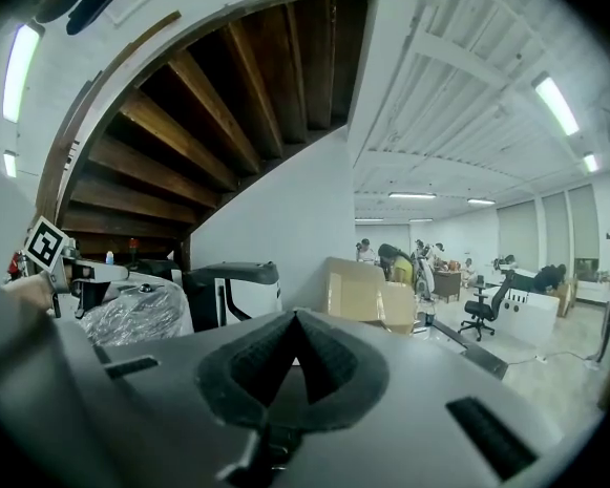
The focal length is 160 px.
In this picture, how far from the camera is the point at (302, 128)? Around 45.0 inches
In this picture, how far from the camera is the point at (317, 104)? Around 39.2 inches
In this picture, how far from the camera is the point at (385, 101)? Around 34.8 inches
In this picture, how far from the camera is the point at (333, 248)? Around 58.1 inches
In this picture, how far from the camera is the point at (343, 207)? Around 57.7 inches
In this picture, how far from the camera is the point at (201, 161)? Around 32.9 inches
